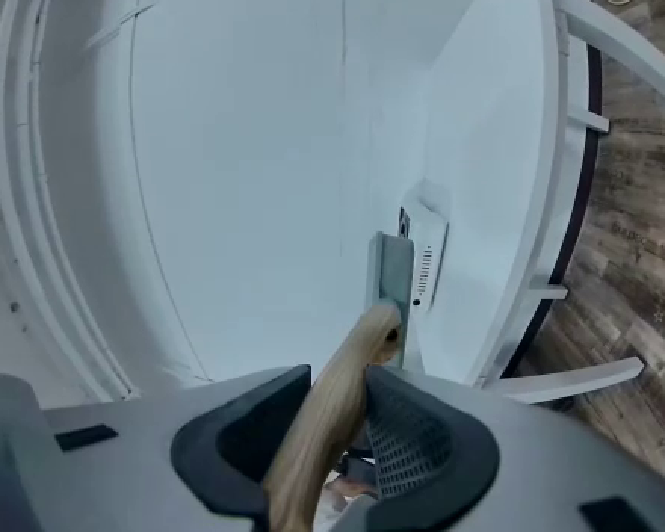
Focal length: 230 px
[request] Please tell me the depth of the spot at pixel (284, 342) as seen from the camera. Reply in plain English.
[reply] The spot at pixel (284, 342) has a depth from the camera of 129.0 cm.
[request] Between the stove at (423, 259) and the spot at pixel (485, 98), which is at greater depth? Reply in plain English.
[reply] Of the stove at (423, 259) and the spot at pixel (485, 98), the one with the larger depth is the stove at (423, 259).
[request] How far is the spot at pixel (228, 221) from me, looking through this camera? Reply in plain English.
[reply] The distance from the camera to the spot at pixel (228, 221) is 99.3 cm.
[request] Along the viewing direction, how far away is the spot at pixel (514, 117)? Reply in plain English.
[reply] The z-distance from the camera to the spot at pixel (514, 117) is 23.2 cm.
